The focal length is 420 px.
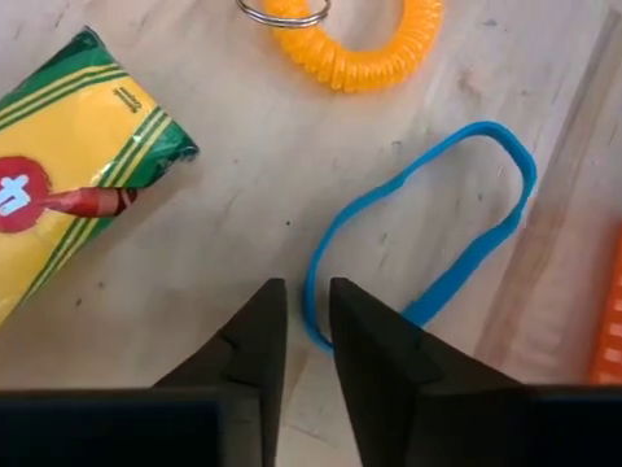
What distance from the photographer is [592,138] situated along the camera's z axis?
13.7 centimetres

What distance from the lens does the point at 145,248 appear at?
0.10 meters

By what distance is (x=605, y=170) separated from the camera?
137 millimetres

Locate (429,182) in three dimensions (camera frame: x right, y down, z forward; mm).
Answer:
(33, -15, 122)

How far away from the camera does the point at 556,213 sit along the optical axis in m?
0.13

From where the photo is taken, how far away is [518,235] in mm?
129

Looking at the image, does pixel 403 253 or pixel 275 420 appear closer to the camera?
pixel 275 420

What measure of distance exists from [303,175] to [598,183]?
0.306ft

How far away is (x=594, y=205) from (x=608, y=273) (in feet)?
0.07

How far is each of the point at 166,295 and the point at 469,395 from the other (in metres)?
0.08

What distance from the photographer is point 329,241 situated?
0.12 meters

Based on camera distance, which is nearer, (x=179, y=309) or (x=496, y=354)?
(x=179, y=309)

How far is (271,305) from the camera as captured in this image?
0.09m

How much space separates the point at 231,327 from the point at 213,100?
61mm

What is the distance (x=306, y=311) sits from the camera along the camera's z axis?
0.366 ft

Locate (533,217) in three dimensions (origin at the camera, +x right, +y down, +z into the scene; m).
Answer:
(0.066, -0.005, 0.131)

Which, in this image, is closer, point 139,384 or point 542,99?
point 139,384

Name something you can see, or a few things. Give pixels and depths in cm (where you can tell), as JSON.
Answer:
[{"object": "yellow crayon box", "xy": [7, 247], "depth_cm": 7.6}, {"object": "orange coil band", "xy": [363, 47]}, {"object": "blue rubber band", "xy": [421, 222]}]
